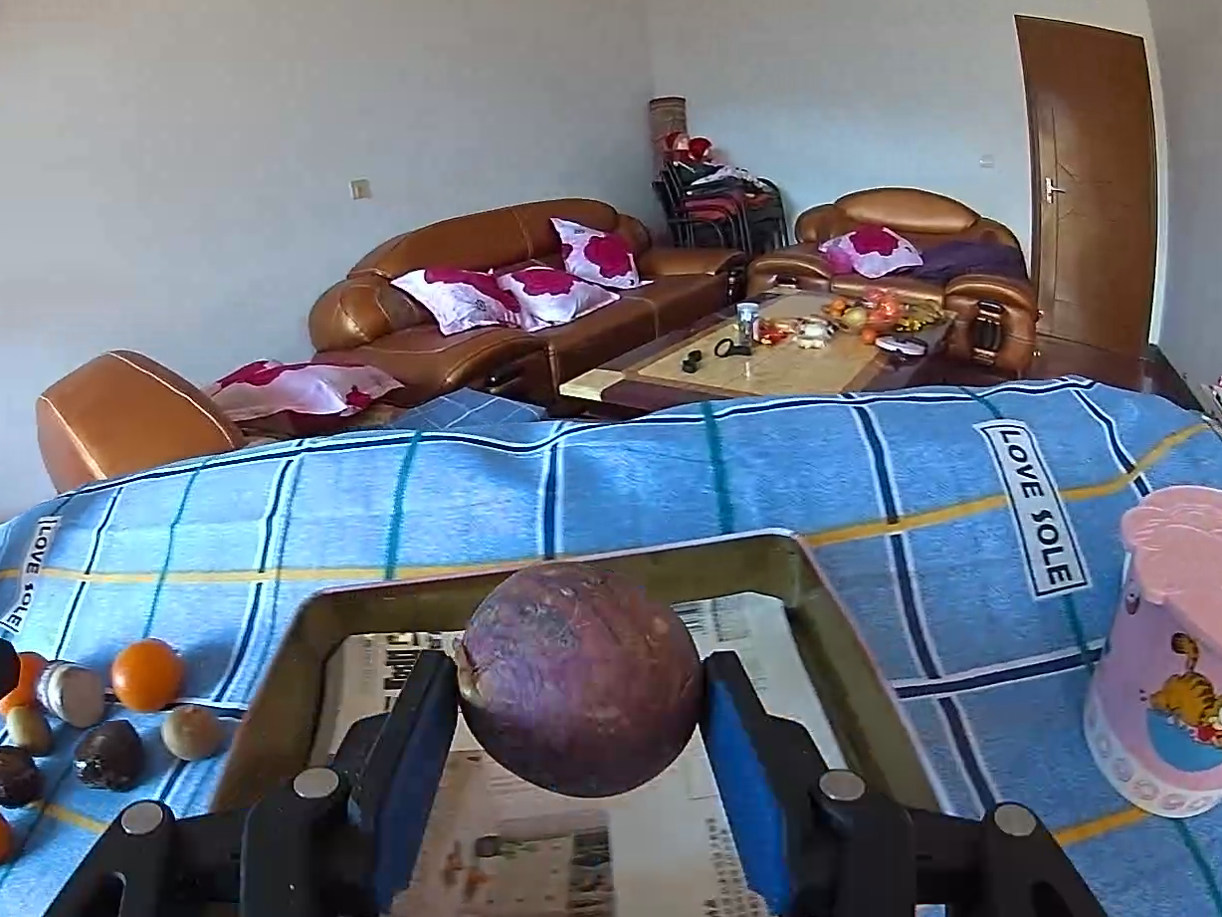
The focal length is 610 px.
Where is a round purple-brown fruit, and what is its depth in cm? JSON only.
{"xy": [582, 677], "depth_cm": 10.1}
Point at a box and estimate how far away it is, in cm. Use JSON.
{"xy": [295, 706], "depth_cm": 20.9}
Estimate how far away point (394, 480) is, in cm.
30.8
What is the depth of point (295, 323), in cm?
232.3
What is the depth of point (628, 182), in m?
3.69
